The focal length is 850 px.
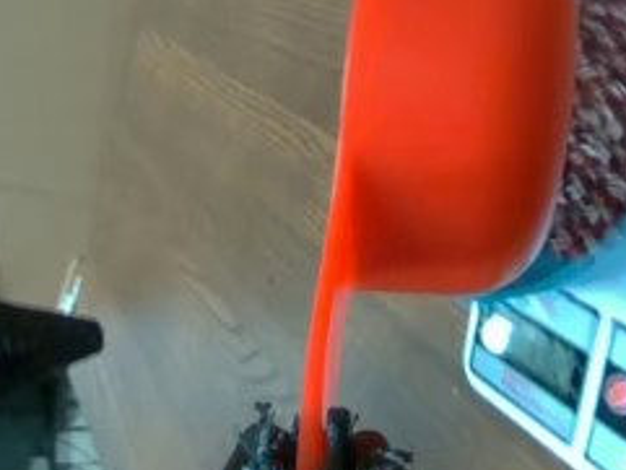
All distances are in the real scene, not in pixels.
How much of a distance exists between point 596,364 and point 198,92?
54.3cm

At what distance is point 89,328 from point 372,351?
192mm

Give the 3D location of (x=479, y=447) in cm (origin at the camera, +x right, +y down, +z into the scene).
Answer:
(7.7, 9.7, 39.3)

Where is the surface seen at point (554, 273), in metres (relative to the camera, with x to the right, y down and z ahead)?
(0.065, 0.010, 0.228)

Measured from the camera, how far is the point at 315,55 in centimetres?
58.3

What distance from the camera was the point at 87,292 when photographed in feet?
3.342

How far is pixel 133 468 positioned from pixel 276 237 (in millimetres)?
318

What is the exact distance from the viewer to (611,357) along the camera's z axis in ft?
1.005

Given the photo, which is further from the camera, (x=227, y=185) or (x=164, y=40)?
(x=164, y=40)

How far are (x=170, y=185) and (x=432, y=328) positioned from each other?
436 millimetres

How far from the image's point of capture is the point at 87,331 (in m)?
0.330

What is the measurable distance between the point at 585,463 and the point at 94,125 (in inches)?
33.13

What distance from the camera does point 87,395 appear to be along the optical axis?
957 mm

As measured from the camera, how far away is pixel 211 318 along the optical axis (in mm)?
685

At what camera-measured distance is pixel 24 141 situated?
3.339 ft

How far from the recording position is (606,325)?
0.309 m

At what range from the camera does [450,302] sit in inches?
16.63

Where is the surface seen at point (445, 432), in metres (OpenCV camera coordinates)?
(0.065, 0.095, 0.415)

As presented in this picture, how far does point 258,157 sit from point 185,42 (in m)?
0.242
